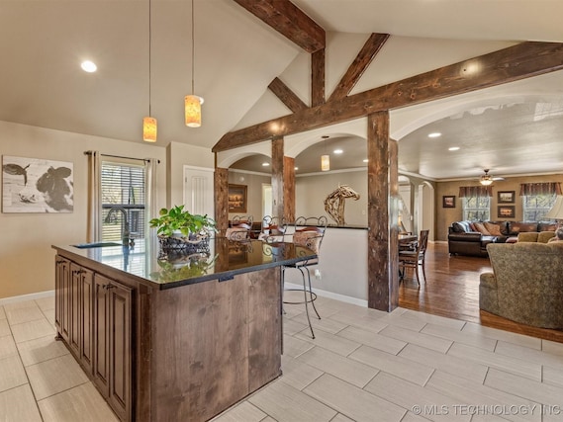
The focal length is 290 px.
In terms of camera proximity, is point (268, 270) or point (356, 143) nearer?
point (268, 270)

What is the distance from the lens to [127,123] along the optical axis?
4460mm

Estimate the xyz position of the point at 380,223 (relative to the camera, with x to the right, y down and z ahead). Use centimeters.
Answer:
(123, 16, 358)

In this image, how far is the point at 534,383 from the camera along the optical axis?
82.2 inches

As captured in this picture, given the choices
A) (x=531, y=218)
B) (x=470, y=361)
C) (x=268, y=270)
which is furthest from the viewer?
(x=531, y=218)

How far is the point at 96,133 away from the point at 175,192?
5.00 ft

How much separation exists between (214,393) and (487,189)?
39.0ft

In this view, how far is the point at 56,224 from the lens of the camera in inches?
165

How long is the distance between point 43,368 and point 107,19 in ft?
11.2

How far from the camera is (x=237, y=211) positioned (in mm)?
9247

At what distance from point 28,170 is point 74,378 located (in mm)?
3247

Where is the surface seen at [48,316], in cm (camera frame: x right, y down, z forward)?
(-277, 126, 335)

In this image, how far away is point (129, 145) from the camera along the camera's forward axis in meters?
4.88

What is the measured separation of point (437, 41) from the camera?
3154 mm

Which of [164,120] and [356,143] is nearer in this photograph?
[164,120]

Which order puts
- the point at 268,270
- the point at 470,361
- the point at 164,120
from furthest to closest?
1. the point at 164,120
2. the point at 470,361
3. the point at 268,270

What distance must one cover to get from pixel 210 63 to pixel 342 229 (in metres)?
2.97

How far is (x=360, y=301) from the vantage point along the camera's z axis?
12.5 feet

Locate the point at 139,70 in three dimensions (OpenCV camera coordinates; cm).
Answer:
(-188, -185, 372)

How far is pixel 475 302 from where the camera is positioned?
3.87 meters

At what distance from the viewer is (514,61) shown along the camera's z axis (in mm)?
2720

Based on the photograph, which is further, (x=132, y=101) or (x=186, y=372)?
(x=132, y=101)

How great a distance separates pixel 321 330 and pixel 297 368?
777 mm
